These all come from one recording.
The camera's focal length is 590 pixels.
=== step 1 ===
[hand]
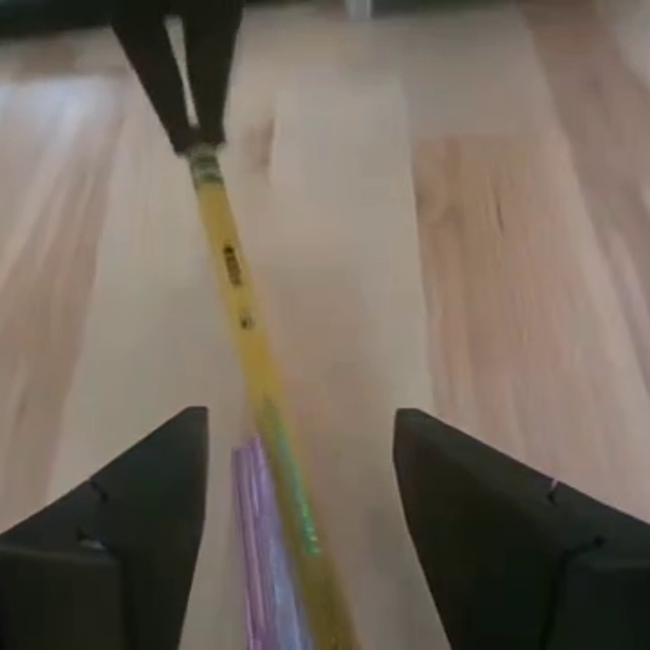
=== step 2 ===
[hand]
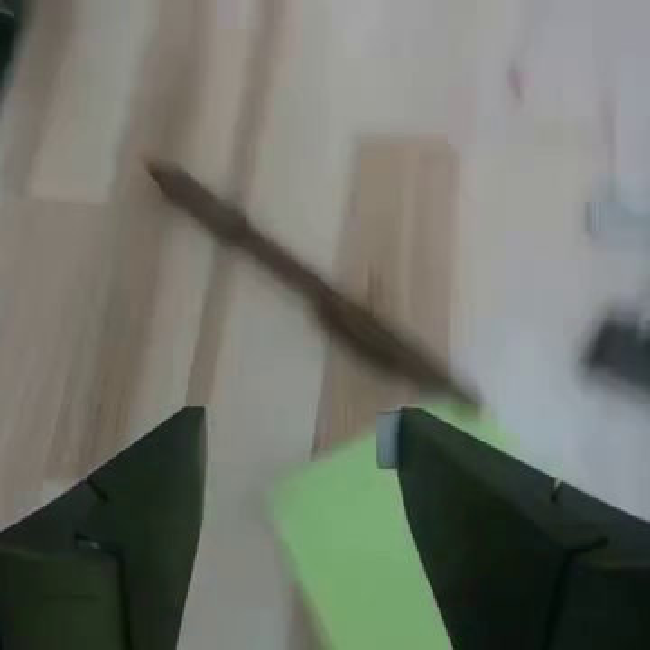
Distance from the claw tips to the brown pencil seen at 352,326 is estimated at 0.09 meters.
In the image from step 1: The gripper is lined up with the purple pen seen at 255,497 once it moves 0.01 meters to the left and 0.02 meters down.
